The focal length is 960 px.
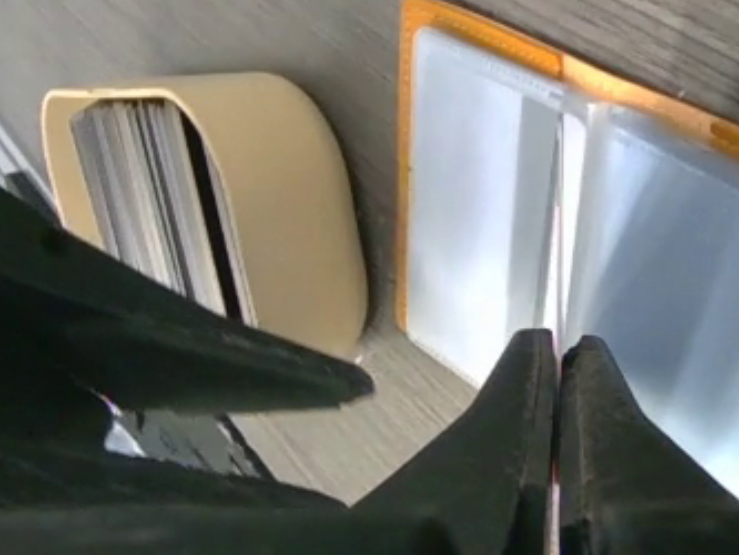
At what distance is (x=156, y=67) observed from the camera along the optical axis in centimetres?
42.9

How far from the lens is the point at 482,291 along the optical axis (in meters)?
0.248

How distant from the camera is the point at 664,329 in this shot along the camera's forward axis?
19.1cm

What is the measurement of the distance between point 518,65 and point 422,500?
15.1 centimetres

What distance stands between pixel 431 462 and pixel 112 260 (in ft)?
0.537

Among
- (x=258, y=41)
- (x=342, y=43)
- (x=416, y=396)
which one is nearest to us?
(x=342, y=43)

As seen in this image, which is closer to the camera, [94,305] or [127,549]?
[127,549]

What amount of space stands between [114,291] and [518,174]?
97mm

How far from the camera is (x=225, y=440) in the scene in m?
0.492

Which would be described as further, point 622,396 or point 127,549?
point 622,396

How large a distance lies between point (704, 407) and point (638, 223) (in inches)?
1.57

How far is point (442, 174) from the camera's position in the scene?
0.811 feet

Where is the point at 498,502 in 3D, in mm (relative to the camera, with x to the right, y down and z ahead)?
(11, 19, 81)

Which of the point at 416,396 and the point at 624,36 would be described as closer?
the point at 624,36

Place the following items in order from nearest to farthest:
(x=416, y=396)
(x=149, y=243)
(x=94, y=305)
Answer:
(x=94, y=305)
(x=416, y=396)
(x=149, y=243)

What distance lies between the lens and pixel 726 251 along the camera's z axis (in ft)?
0.558

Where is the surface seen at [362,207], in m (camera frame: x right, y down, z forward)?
(-0.001, -0.022, 0.312)

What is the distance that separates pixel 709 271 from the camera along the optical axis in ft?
0.575

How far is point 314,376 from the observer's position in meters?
0.246

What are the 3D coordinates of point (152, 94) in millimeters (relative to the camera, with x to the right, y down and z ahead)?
(-67, -59, 325)

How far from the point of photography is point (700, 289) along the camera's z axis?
17.9 cm

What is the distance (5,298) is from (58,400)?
3.4 centimetres

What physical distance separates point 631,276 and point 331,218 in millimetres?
126
